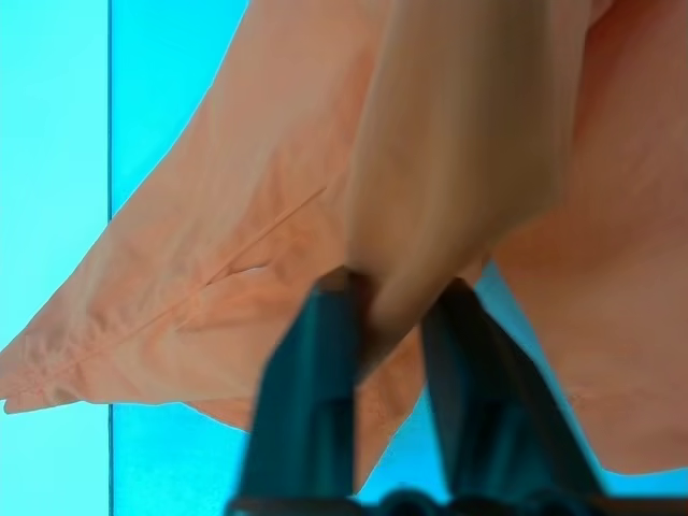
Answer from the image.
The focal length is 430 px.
Point (343, 25) is at a depth of 0.15 m.
Point (102, 297) sits 0.19 m from the camera.
In this image, the depth of point (628, 230) is roughly 0.14 m.
Relative to the camera, point (654, 184) sits at a depth of 0.14 m.
The estimated distance from point (274, 357) to point (343, 25) is 0.13 m.
In terms of distance to the camera, between point (274, 357) and point (661, 282) the larger belongs to point (661, 282).
Point (656, 92) lies at roughly 0.13 m from the camera.
